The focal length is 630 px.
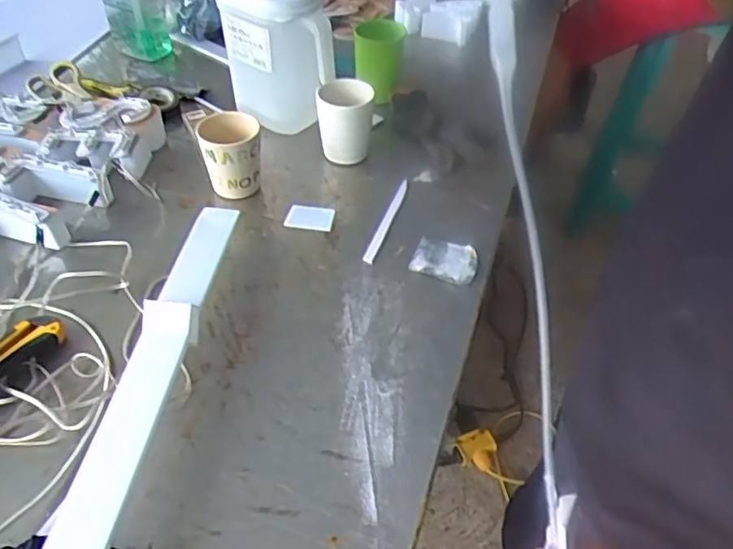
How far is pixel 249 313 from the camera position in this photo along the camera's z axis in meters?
0.646

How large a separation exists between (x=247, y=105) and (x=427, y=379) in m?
0.549

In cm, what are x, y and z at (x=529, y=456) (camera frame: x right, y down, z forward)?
(36.4, 40.7, 140.0)

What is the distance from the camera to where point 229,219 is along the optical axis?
2.448 feet

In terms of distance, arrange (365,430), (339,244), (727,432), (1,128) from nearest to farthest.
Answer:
(727,432) → (365,430) → (339,244) → (1,128)

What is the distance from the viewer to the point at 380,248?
72.2cm

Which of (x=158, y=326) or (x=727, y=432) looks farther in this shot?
(x=158, y=326)

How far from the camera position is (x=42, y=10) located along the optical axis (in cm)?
115.8

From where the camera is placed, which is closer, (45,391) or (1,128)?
(45,391)

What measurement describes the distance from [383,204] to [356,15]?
60.6 cm

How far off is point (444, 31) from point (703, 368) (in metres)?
0.951

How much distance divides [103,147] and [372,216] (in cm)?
37.1

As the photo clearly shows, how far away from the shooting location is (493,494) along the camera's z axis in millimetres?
1322

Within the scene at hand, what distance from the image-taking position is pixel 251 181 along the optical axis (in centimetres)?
78.9

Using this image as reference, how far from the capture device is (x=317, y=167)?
841 millimetres

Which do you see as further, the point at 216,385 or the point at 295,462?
the point at 216,385

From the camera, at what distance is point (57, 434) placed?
54.5cm

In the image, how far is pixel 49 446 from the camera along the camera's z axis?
0.542 meters

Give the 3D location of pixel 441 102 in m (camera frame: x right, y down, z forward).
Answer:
(0.109, -0.250, 0.912)

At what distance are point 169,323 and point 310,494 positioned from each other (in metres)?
0.205

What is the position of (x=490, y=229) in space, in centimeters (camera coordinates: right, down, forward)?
(14.7, -5.4, 74.6)

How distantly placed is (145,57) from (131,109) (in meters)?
0.312

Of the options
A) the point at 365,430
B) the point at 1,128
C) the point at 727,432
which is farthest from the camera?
the point at 1,128
